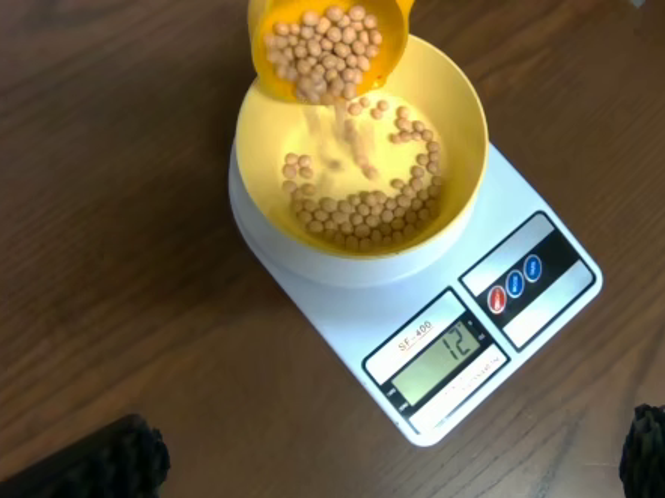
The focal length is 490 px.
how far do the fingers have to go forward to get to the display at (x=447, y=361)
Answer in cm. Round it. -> 15 cm.
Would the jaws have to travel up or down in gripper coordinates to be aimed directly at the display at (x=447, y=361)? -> Down.
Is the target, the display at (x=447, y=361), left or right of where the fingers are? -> Right.
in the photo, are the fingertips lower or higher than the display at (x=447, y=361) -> Lower.
